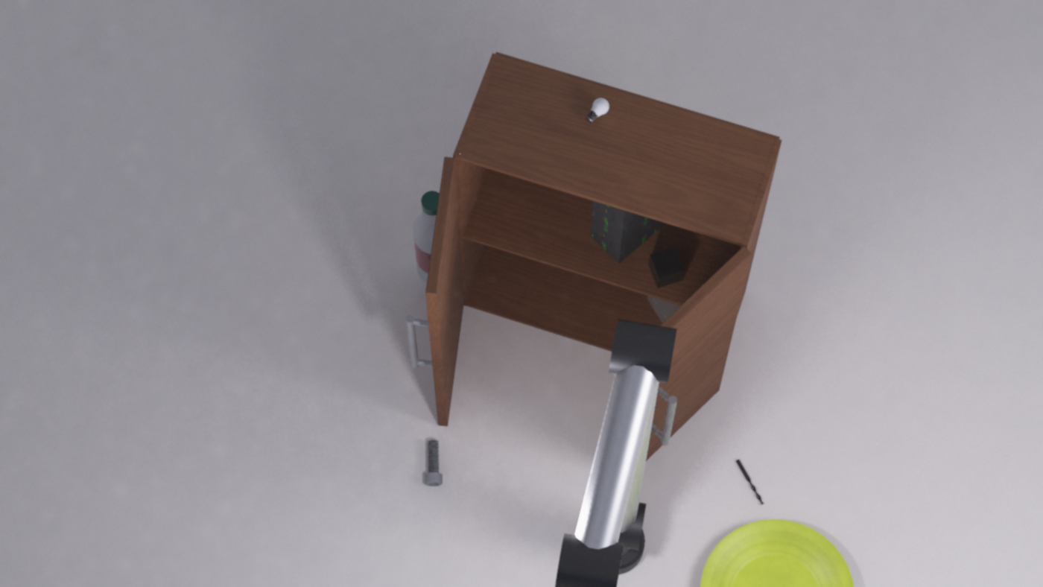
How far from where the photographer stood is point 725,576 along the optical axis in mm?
3171

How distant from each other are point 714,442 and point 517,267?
1.266 feet

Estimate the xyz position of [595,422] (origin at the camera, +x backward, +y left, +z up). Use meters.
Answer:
(-3.266, -0.105, -0.184)

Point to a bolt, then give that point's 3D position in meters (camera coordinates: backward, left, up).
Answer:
(433,465), at (-3.222, 0.124, -0.241)

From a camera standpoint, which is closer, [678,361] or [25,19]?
[678,361]

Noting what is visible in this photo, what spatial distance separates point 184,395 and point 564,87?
0.767 meters

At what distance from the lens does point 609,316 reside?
3320mm

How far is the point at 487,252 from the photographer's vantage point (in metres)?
3.358

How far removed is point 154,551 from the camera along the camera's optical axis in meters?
3.193

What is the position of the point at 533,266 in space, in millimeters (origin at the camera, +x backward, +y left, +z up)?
(-3350, -17, 40)

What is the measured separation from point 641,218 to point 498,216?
21.7 cm

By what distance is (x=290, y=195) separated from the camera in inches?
133.90

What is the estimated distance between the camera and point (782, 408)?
10.745ft

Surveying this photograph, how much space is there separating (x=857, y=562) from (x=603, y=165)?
72.0 cm

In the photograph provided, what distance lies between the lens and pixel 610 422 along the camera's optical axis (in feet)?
8.610

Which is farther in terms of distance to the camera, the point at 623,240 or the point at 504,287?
the point at 504,287

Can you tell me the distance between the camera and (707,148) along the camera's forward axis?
2.881 metres

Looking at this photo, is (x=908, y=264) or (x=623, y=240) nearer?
(x=623, y=240)
